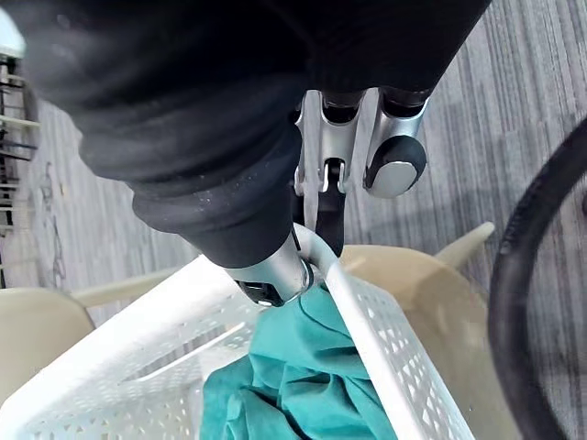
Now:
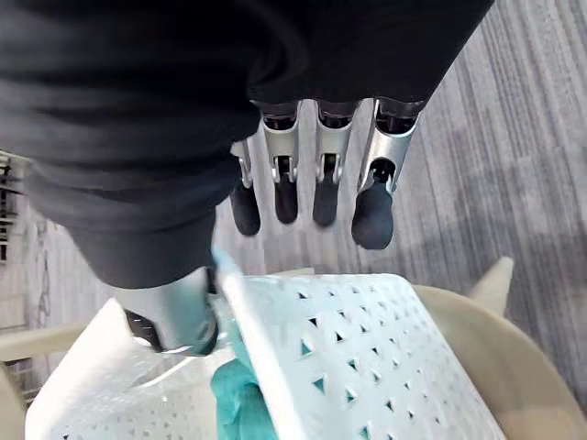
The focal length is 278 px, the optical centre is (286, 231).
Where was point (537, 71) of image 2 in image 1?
[529, 48]
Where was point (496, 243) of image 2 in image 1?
[481, 210]
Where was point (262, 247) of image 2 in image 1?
hidden
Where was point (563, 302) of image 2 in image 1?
[533, 259]
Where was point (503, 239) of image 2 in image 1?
[488, 206]
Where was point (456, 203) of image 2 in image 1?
[448, 174]
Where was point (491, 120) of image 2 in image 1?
[484, 95]
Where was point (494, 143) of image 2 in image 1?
[486, 117]
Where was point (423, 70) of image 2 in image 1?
on the gripper
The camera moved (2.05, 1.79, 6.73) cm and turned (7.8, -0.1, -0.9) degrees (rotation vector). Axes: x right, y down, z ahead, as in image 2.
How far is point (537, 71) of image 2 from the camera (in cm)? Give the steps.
Same point in image 1: (529, 48)
Lens distortion: small
Without the rotation = (529, 48) rotated by (-7.8, 0.1, 0.9) degrees = (514, 101)
Parallax in y = 101 - 71 = 30 px
Pixels from centre = 101 - 231 = -130 px
Depth = (focal length * move down - pixels from centre * move ahead) / parallax = (278 * 1.79 - (-130) * 6.73) / 30 = (497.62 - (-874.9)) / 30 = 1372.52 / 30 = 45.8 cm
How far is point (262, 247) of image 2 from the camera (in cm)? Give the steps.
Same point in image 1: hidden, so can't triangulate
Depth by eye ~ 86.4 cm
